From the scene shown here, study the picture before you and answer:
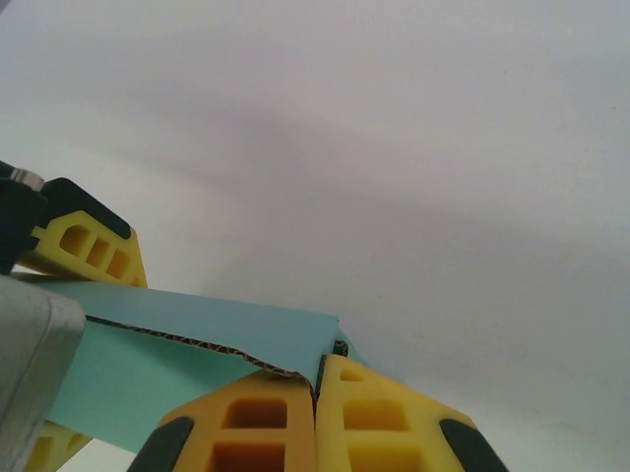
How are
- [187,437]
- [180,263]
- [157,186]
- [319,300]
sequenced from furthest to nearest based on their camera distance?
[157,186] → [180,263] → [319,300] → [187,437]

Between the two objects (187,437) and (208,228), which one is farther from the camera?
(208,228)

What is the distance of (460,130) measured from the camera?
0.751 feet

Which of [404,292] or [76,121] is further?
[76,121]

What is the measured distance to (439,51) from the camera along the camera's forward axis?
25.5 cm

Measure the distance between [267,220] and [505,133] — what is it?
0.153m

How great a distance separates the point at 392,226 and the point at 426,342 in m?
0.067

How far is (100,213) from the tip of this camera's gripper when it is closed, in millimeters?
117

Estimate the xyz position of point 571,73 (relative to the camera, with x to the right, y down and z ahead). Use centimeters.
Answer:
(14.5, -9.3, 21.7)

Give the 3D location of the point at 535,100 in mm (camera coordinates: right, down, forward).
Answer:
(126, -78, 219)

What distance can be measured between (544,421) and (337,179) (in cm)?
16.6

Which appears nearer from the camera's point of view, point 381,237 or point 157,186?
point 381,237

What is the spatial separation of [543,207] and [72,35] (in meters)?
0.523

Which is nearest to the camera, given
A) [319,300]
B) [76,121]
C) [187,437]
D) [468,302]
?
[187,437]

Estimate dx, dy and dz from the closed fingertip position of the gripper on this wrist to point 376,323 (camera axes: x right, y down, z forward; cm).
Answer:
(3.1, 1.1, 11.2)

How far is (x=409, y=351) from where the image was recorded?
0.638ft

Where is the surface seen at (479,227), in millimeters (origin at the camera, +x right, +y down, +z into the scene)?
(87, -4, 205)

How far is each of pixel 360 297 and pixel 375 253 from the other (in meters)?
0.027

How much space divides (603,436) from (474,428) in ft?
0.464

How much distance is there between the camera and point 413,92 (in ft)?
0.820

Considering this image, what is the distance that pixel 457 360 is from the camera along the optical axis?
0.185m

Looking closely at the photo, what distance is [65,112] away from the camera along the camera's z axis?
39.0 centimetres

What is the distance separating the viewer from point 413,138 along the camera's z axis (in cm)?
23.8

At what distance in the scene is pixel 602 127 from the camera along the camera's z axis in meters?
0.201

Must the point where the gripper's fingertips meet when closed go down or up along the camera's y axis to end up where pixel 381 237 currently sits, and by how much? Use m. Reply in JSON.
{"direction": "up", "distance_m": 0.035}

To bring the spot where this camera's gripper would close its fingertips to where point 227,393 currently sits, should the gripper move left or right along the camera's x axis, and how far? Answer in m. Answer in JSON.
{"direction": "left", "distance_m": 0.018}

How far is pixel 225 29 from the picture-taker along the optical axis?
13.63 inches
